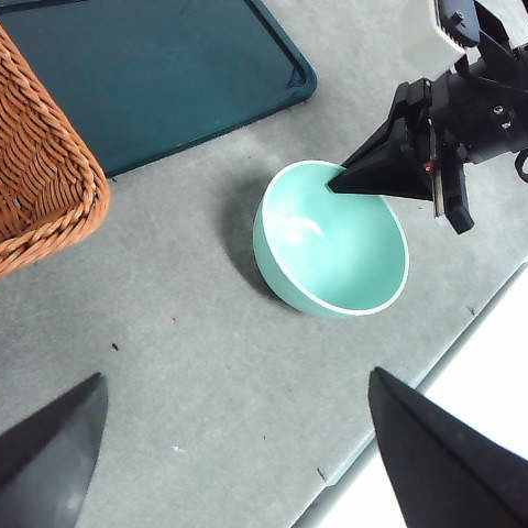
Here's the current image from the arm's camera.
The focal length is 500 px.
**Estimate the distance between the fingertips and the wicker basket at (28, 166). Measure in cm.**
Approx. 23.8 cm.

**Determine how far the end effector tips are from the black tray at (134, 66). Measure in cm.**
Approx. 35.0 cm.

**How big is the sideways gap from the hand to the teal bowl at (331, 241), and which way? Measure in cm.**
Right by 7.4 cm.

